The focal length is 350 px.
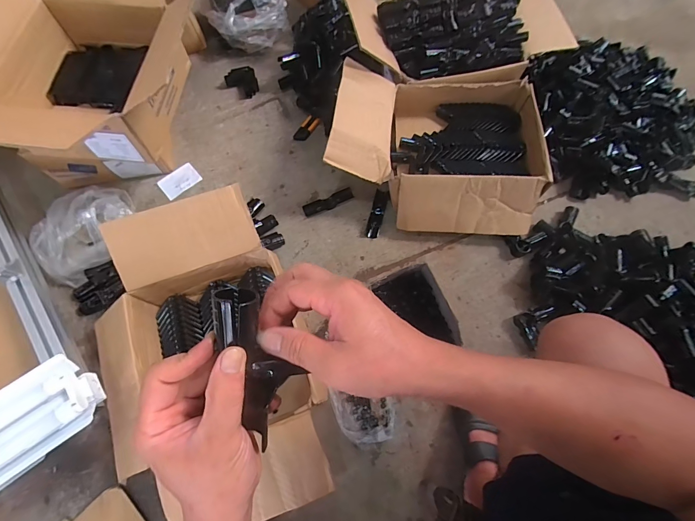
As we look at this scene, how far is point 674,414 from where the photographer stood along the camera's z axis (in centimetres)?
25.1

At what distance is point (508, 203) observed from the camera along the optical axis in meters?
0.77

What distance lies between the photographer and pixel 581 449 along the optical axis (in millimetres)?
260

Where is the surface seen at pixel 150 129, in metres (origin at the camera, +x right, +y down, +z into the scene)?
(-0.413, -0.274, 0.723)

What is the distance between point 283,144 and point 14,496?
3.043 feet

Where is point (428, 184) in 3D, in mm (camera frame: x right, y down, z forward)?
(174, -164, 745)

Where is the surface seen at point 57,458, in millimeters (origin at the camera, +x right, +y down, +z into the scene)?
(-564, 385, 674)

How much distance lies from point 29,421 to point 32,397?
3.8cm

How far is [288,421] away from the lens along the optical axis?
0.57 m

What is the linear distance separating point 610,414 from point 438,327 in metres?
0.48

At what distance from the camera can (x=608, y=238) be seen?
2.629 ft

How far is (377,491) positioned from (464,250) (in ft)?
1.77

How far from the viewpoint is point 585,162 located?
877 mm

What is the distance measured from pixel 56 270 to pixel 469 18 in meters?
1.13

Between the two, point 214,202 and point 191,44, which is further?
point 191,44

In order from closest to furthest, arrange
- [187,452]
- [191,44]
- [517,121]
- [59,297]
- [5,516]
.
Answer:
1. [187,452]
2. [5,516]
3. [59,297]
4. [517,121]
5. [191,44]

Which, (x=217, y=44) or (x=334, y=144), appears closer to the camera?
(x=334, y=144)

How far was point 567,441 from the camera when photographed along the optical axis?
26.2cm

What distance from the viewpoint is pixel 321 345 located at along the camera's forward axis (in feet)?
0.83

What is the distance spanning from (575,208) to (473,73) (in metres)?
0.42

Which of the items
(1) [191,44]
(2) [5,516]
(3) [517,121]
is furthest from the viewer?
(1) [191,44]

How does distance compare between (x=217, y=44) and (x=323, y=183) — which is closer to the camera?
(x=323, y=183)

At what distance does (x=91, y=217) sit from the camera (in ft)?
2.24
